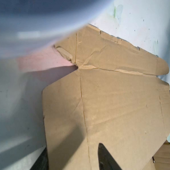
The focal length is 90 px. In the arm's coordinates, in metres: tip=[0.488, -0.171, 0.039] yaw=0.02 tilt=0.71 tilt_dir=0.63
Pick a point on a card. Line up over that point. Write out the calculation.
Card: at (118, 110)
Where the gripper would land: (70, 145)
Offset right in the image ≈ 0.090 m
Offset up in the image ≈ 0.021 m
Image right, in the arm's axes = (cos(yaw), sin(yaw)) = (cos(0.02), sin(0.02)) = (1.000, 0.020)
Image up, in the arm's axes = (-sin(yaw), cos(yaw)) = (-0.020, 1.000)
Move = offset right × image right + offset up × image up = 0.090 × (1.000, 0.020) + 0.021 × (-0.020, 1.000) = (0.090, 0.023) m
Goal = tip + move = (0.488, -0.171) + (0.090, 0.023) = (0.578, -0.148) m
Distance to move = √(0.090² + 0.023²) = 0.093 m
Lined up to begin with (within 0.02 m)? 0.093 ≥ 0.02, so no
